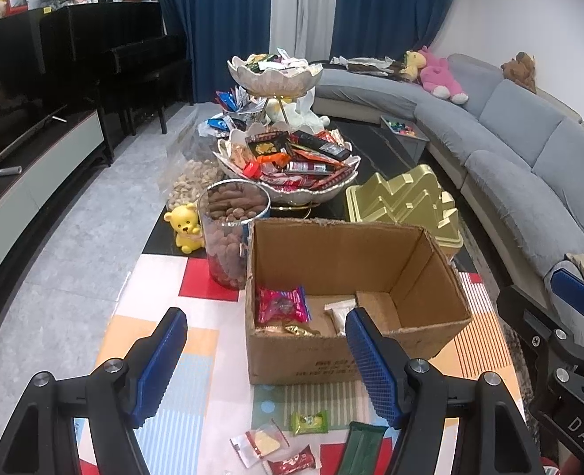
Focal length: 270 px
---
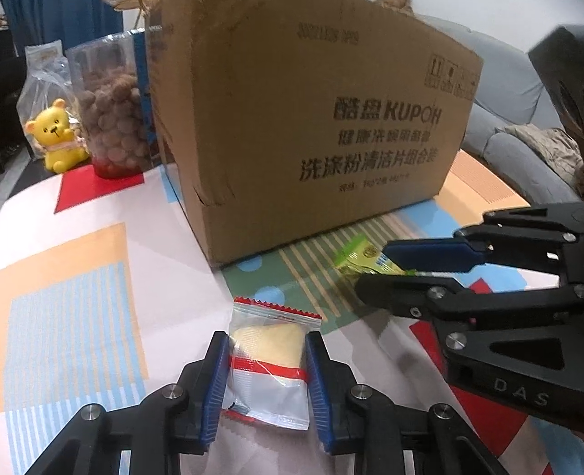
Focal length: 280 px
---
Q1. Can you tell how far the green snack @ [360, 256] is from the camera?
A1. 147 mm.

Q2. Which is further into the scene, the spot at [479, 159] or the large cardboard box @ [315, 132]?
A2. The spot at [479, 159].

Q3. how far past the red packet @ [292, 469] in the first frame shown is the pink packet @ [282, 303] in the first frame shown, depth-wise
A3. 129 mm.

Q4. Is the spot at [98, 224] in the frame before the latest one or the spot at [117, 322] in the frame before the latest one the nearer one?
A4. The spot at [117, 322] in the frame before the latest one.

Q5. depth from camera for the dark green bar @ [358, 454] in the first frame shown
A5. 246 mm.

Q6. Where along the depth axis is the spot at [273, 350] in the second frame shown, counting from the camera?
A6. 109 mm.

